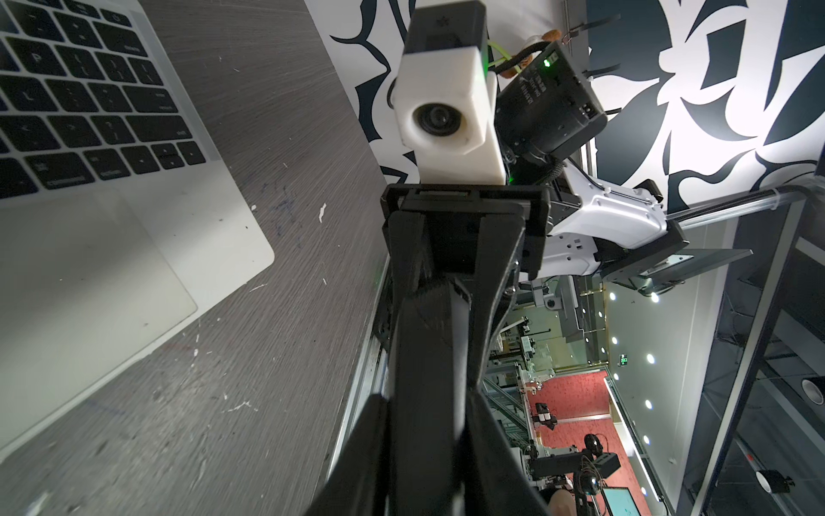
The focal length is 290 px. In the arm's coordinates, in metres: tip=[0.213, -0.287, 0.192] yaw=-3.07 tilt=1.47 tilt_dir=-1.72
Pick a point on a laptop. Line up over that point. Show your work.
Laptop: at (133, 239)
Spot straight below the gripper: (89, 474)
Gap right in the picture ≈ -0.060 m (measured in the arm's xy plane; from this camera angle, the point appears right of the landing spot)
Gap up in the picture ≈ 0.101 m
Picture right, in the arm's axes = (cos(yaw), sin(yaw)) = (cos(-3.07), sin(-3.07)) = (-0.997, -0.072)
Picture up, in the arm's axes = (-sin(yaw), cos(yaw)) = (0.072, -0.997)
Move = gap right × picture right + gap up × picture up = -0.060 × (-0.997, -0.072) + 0.101 × (0.072, -0.997) = (0.067, -0.096) m
New position = tip + move = (0.213, -0.287) + (0.067, -0.096) = (0.280, -0.383) m
Distance to move = √(0.067² + (-0.096)²) = 0.117 m
Lined up before the move (within 0.02 m)? 0.117 ≥ 0.02, so no
